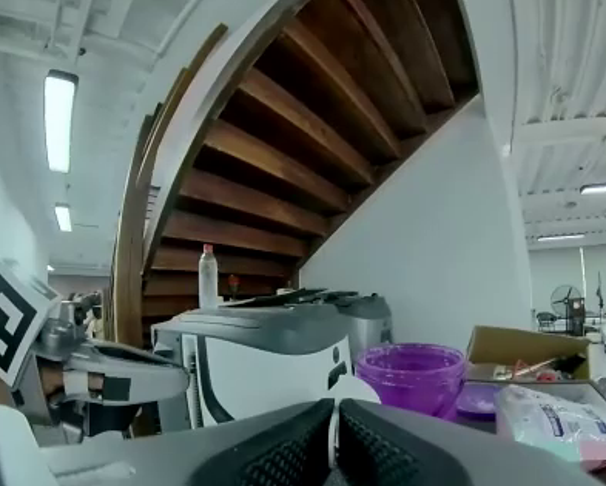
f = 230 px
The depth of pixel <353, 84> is 1.116 m.
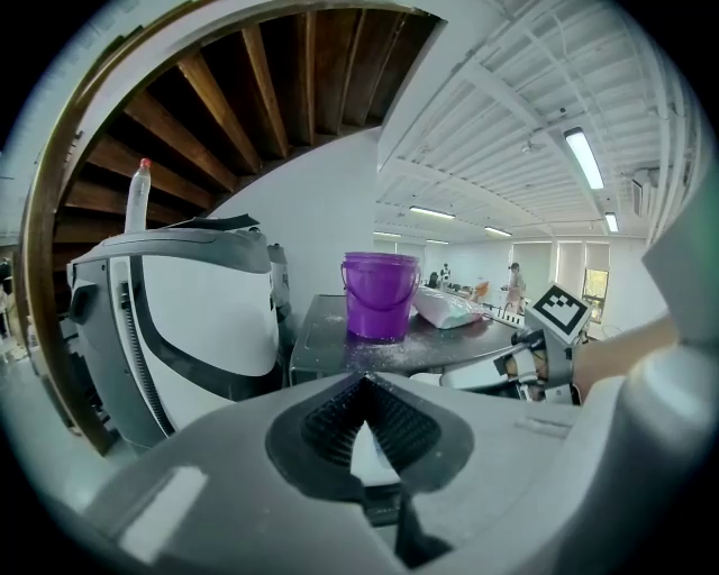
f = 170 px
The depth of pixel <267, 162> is 1.184 m.
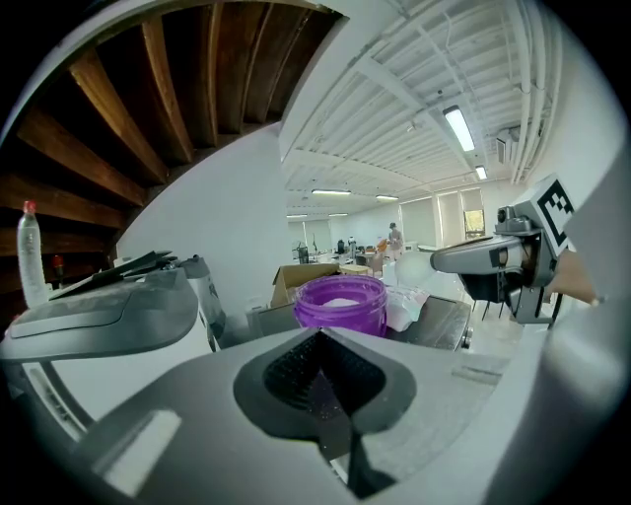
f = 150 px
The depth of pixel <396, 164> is 2.726 m.
